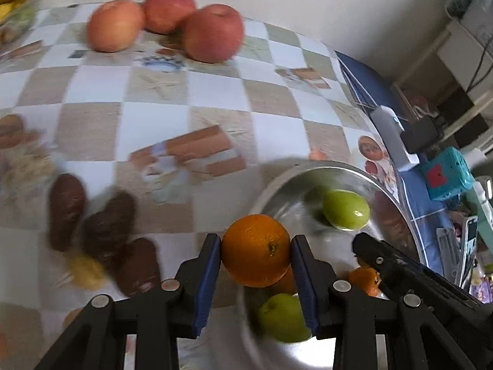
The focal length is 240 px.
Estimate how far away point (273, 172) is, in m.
0.229
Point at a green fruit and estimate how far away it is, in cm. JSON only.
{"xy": [280, 315], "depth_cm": 14.1}
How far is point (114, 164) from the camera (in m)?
0.173
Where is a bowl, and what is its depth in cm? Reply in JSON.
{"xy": [299, 367], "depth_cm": 15.0}
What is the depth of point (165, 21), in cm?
24.8
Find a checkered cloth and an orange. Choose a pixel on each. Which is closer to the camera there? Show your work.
Checkered cloth: at (103, 107), depth: about 18.6 cm
Orange: at (256, 243), depth: about 10.9 cm
Comparison: 10.9 < 18.6
Closer: orange
